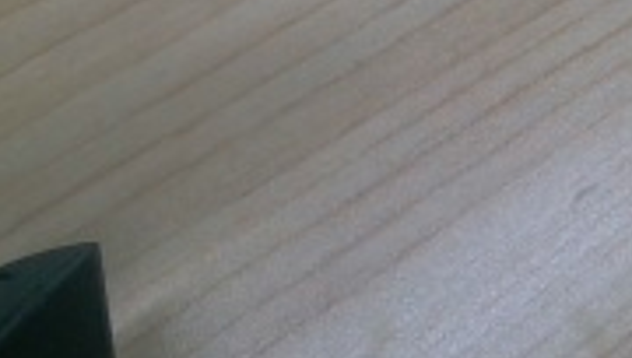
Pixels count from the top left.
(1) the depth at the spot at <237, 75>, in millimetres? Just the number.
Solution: 125
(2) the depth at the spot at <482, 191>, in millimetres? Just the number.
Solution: 111
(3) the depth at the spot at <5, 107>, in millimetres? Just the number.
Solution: 127
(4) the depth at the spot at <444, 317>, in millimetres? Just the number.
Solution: 102
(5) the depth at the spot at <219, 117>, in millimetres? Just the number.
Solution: 122
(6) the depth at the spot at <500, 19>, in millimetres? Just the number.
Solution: 126
